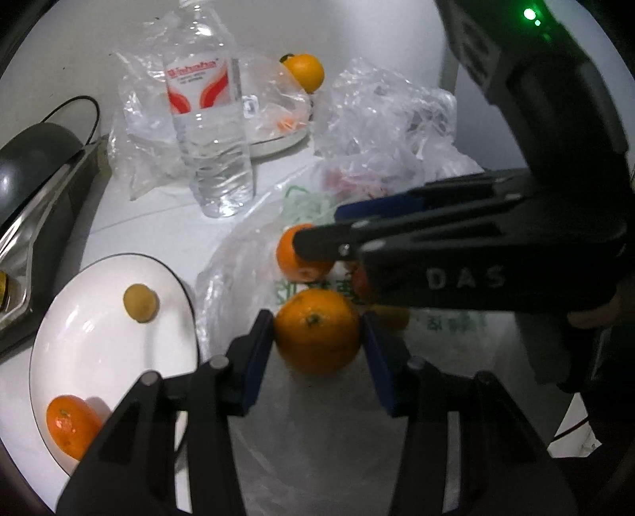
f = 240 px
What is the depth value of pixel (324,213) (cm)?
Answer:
21 centimeters
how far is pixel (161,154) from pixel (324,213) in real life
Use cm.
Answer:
22 centimeters
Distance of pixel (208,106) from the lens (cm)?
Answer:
15 centimeters
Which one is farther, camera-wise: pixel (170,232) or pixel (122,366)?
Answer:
Pixel (170,232)
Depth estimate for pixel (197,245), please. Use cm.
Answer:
20 centimeters
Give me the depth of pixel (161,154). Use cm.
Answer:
23 centimeters
